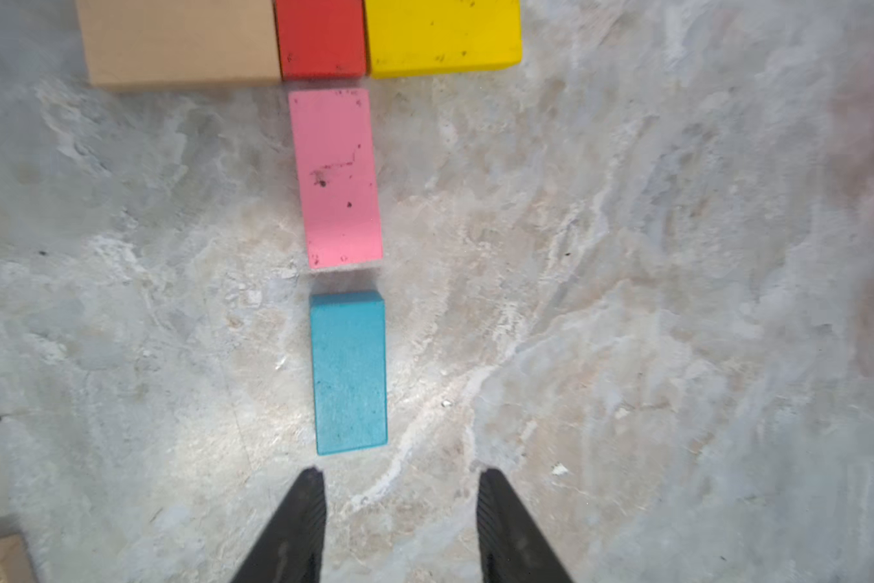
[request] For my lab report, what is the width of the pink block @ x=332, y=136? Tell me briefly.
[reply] The pink block @ x=332, y=136 is roughly 2.8 cm across.
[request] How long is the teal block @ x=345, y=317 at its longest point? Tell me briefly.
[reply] A ruler laid along the teal block @ x=345, y=317 would read about 6.1 cm.
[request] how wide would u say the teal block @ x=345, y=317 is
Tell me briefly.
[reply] To grasp the teal block @ x=345, y=317, the gripper must open about 2.9 cm.
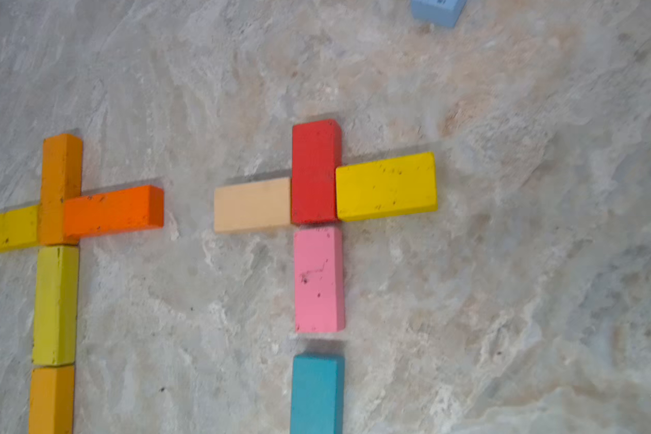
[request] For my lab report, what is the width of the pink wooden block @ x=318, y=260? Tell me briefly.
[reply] The pink wooden block @ x=318, y=260 is roughly 3.1 cm across.
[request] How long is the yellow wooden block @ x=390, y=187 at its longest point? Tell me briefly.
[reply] A ruler laid along the yellow wooden block @ x=390, y=187 would read about 6.1 cm.
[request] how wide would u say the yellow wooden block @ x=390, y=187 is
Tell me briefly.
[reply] To grasp the yellow wooden block @ x=390, y=187, the gripper must open about 3.2 cm.
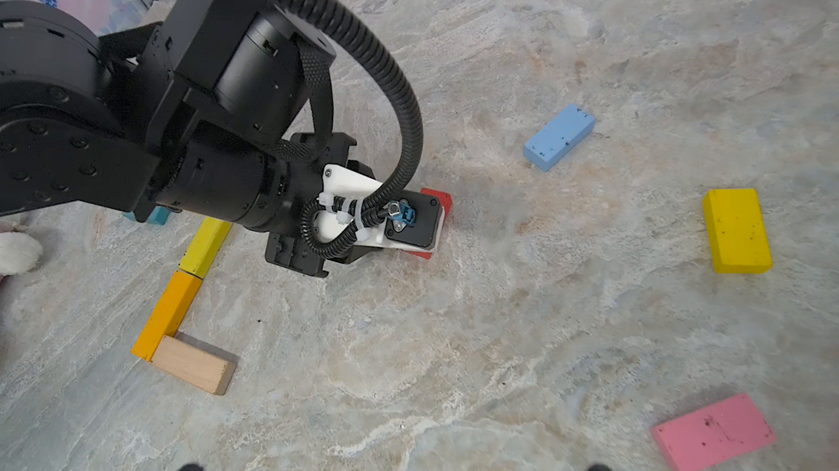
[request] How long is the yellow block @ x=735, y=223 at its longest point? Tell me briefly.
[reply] A ruler laid along the yellow block @ x=735, y=223 would read about 6.4 cm.
